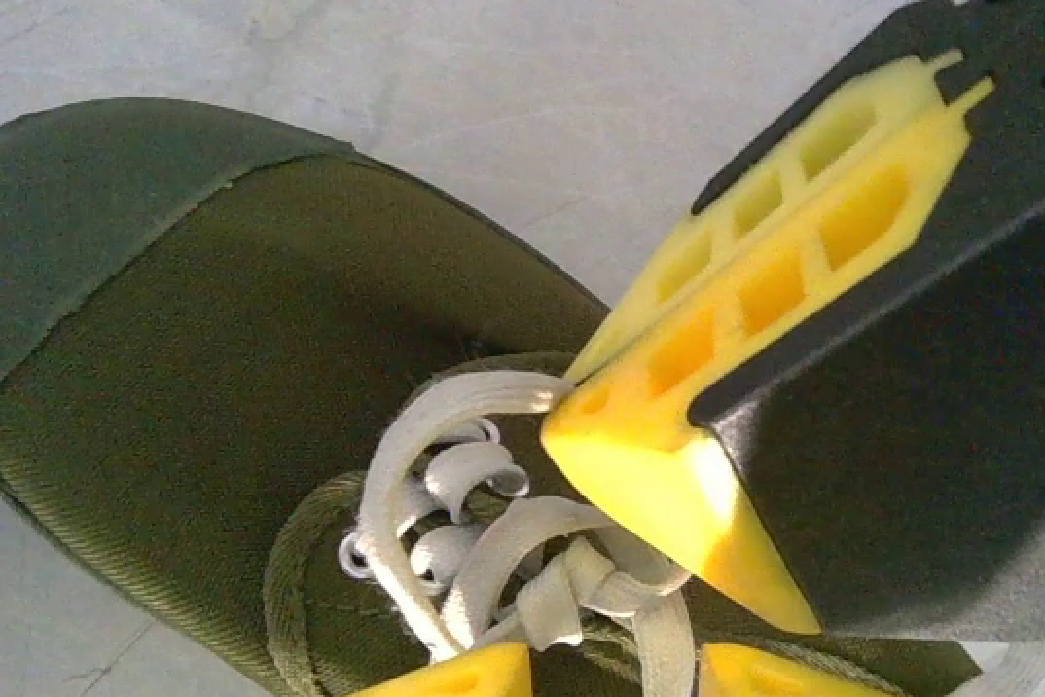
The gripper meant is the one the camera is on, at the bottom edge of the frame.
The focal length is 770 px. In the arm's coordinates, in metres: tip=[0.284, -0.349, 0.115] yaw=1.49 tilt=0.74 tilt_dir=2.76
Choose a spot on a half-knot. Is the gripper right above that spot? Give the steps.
Half-knot: pixel (584, 581)
Where the gripper would land: (551, 658)
Offset right in the picture ≈ -0.001 m
Offset up in the picture ≈ 0.013 m
Picture right, in the arm's axes = (cos(yaw), sin(yaw)) = (cos(1.49), sin(1.49)) = (0.081, 0.997)
Picture up, in the arm's axes = (-sin(yaw), cos(yaw)) = (-0.997, 0.081)
Move = offset right · picture right + offset up · picture up = -0.001 · (0.081, 0.997) + 0.013 · (-0.997, 0.081) = (-0.013, 0.000) m
Goal = tip + move = (0.284, -0.349) + (-0.013, 0.000) = (0.271, -0.349) m
Distance to move = √((-0.013)² + 0.000²) = 0.013 m
Lined up (within 0.02 m)? 0.013 < 0.02, so yes
